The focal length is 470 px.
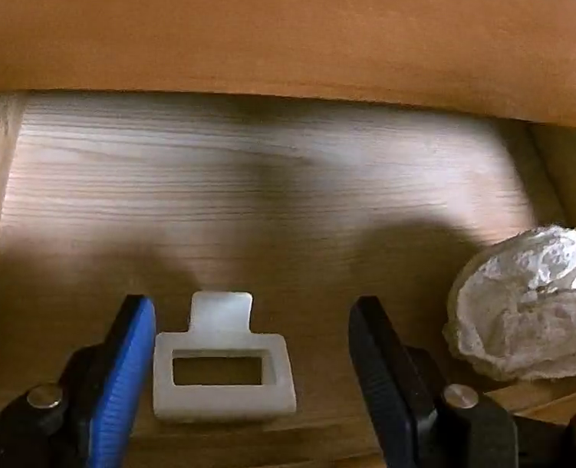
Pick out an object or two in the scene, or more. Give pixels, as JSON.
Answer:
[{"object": "white plastic clip", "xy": [225, 370]}, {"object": "crumpled white lace cloth", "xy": [539, 316]}]

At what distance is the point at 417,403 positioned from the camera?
0.084 m

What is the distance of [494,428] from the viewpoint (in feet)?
0.242

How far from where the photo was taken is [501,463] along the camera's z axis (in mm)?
64

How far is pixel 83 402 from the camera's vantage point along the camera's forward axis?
8.1cm
